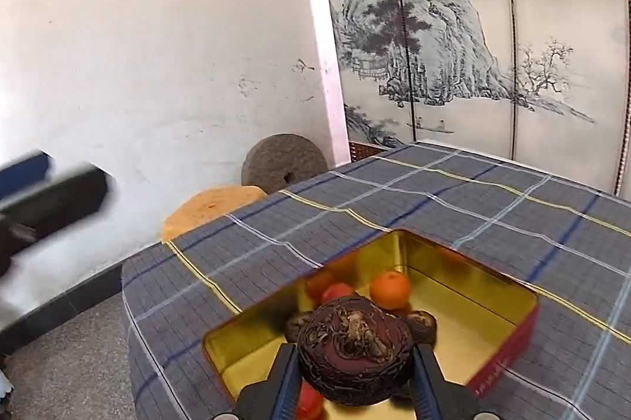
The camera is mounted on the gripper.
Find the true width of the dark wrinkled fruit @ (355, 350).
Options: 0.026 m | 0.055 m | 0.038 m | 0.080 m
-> 0.038 m
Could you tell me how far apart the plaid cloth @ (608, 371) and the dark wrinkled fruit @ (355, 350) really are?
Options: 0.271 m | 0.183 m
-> 0.271 m
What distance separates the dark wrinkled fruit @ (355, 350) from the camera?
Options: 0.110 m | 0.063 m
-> 0.110 m
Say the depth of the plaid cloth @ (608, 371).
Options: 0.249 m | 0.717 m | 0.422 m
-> 0.249 m
